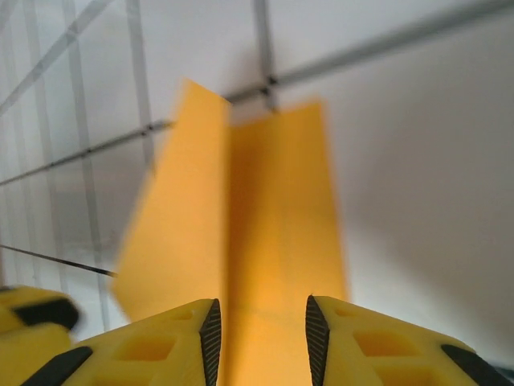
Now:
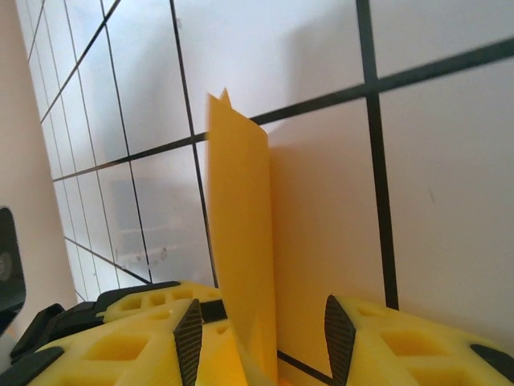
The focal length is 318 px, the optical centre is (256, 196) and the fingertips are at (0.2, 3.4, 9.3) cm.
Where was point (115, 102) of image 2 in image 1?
[73, 104]
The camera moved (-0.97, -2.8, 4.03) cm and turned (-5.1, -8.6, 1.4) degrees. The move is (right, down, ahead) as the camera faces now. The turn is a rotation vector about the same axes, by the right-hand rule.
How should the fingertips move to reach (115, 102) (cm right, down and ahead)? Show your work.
Same point in image 1: (73, 104)
Lens distortion: small
Without the rotation = (73, 104) rotated by (5.1, 8.6, -1.4) degrees = (125, 84)
Parallax in y = 84 - 102 = -18 px
Pixels from centre = 84 - 196 = -112 px
Depth = (focal length × move down - pixels from centre × move ahead) / parallax = (318 × (-2.8) - (-112) × 4.03) / (-18) = (-890.4 - (-451.36)) / (-18) = -439.04 / (-18) = 24.4 cm
Right of the camera ≈ -11.0 cm
Down from the camera ≈ -7.3 cm
From the fingertips = (right, down, depth) - fingertips = (-11.0, -7.3, 24.4) - (0.2, 3.4, 9.3) = (-11.2, -10.7, 15.1) cm
Between the fingers? no
